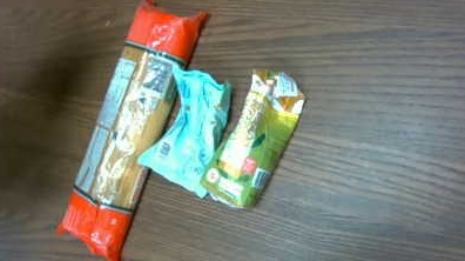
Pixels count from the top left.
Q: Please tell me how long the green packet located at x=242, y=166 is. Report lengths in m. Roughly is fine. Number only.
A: 0.14
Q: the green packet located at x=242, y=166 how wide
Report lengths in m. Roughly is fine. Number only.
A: 0.06
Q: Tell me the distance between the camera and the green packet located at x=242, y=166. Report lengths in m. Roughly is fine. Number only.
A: 0.37
